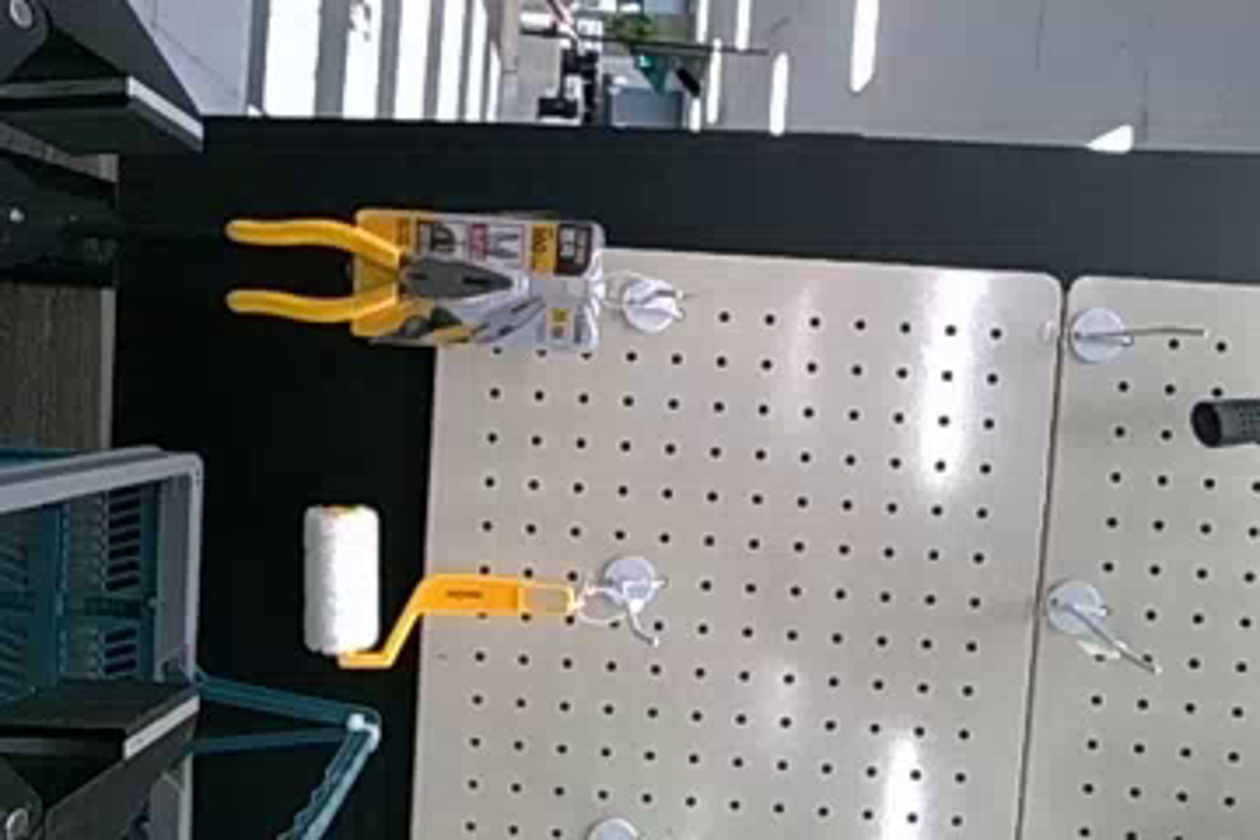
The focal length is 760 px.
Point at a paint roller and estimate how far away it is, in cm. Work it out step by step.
Location: (341, 530)
Edges: (306, 588), (572, 588)
Span in pixels = 572 - 306 = 266 px
True span ≈ 15.3 cm
Distance = focal length * true span / span in pixels = 760 * 15.3 / 266 = 43.7 cm
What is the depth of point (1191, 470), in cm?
47.5
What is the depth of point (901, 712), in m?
0.49
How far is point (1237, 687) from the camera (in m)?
0.48
